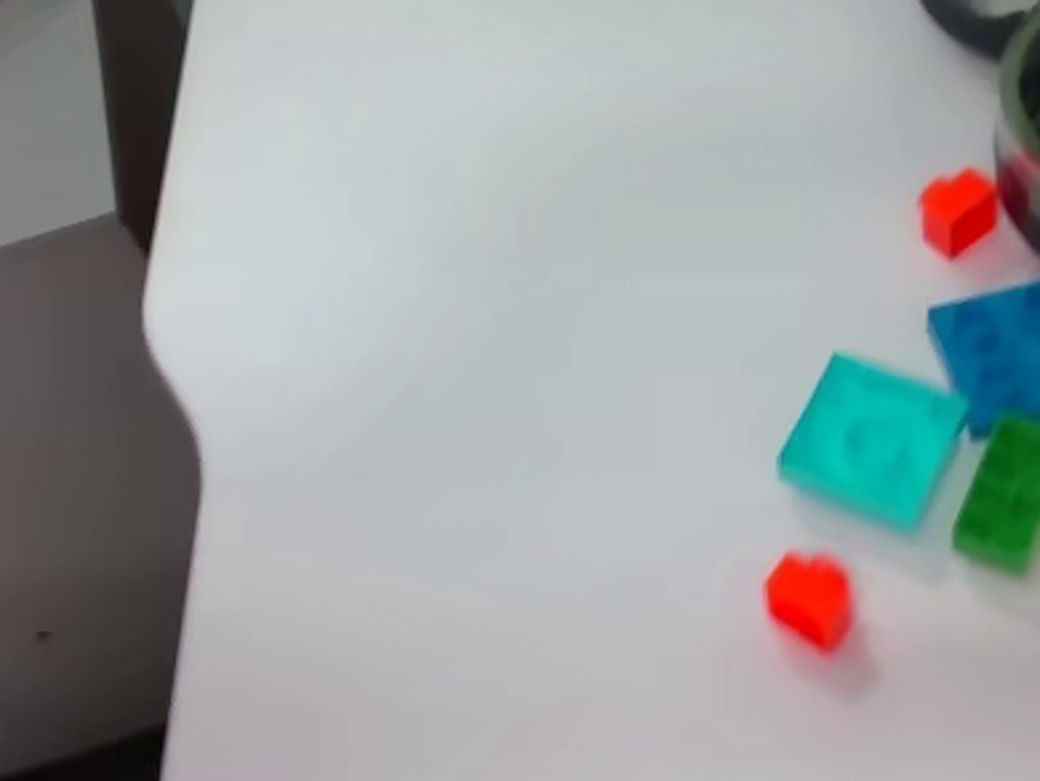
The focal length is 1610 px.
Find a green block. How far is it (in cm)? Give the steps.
Position in the image: (1012, 494)
Edges: (986, 561), (1037, 421)
Size in the image = √((1037 − 986)² + (561 − 421)²) = 149 px
Real size ≈ 3.3 cm
Distance = focal length × real size / size in the image = 1610 × 3.3 / 149 = 35.7 cm
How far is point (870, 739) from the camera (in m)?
0.32
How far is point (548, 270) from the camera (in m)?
0.42
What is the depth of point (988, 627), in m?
0.33
